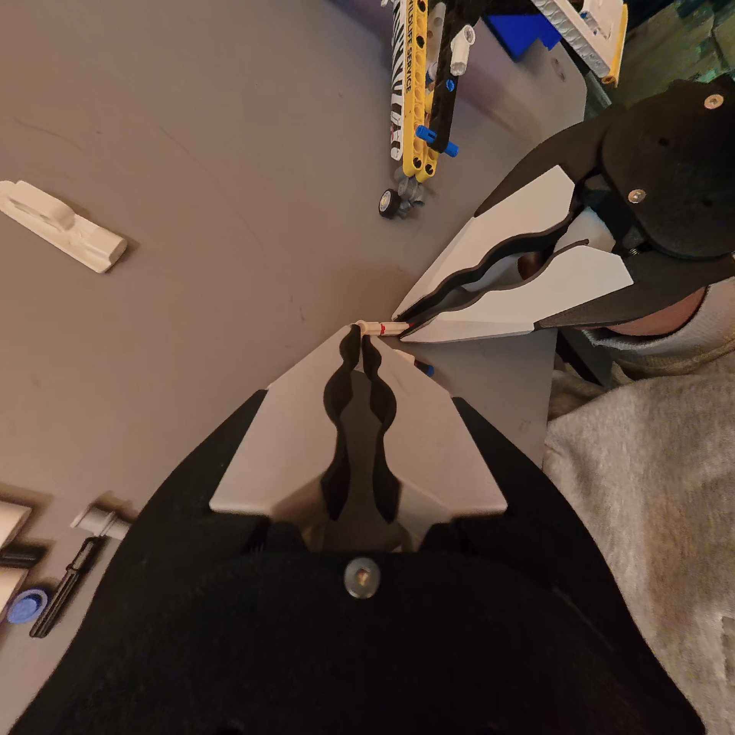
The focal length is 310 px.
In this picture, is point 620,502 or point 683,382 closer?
point 620,502

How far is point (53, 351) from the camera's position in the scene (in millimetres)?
100

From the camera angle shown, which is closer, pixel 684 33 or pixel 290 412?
pixel 290 412

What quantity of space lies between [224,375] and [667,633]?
23.6 cm

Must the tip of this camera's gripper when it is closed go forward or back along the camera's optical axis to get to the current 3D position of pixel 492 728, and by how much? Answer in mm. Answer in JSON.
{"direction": "back", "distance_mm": 116}

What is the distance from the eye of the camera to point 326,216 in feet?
0.548

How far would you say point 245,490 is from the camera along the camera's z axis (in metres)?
0.068

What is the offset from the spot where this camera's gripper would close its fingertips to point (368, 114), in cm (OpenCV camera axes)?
(0.1, -15.2, 5.0)

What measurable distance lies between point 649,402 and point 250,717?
10.87 inches

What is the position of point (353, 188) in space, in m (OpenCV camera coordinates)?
(-0.008, -0.106, 0.182)

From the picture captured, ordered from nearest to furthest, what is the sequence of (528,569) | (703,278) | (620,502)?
(528,569) < (703,278) < (620,502)

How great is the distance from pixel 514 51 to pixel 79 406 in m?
0.495

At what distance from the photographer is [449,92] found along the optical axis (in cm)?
14.6

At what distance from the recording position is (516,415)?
21.0cm

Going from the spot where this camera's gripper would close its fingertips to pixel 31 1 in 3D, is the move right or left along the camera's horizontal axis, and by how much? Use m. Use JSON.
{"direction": "left", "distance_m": 0.129}

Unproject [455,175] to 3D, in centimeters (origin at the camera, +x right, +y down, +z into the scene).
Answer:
(6.8, -14.9, 23.8)

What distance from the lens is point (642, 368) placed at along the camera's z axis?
0.247 meters

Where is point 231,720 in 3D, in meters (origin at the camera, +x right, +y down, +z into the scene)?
(-0.017, 0.043, 0.037)

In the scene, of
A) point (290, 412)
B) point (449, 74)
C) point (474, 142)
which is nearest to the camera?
point (290, 412)

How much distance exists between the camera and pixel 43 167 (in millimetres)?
109

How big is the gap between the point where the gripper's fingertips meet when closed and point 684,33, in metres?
5.124

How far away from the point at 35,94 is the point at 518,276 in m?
0.281

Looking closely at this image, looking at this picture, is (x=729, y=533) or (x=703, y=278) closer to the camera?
(x=703, y=278)

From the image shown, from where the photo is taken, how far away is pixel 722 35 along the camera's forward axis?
2914mm

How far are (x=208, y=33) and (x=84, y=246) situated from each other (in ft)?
0.446

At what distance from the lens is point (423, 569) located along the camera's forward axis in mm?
51

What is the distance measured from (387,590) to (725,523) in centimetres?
20.9
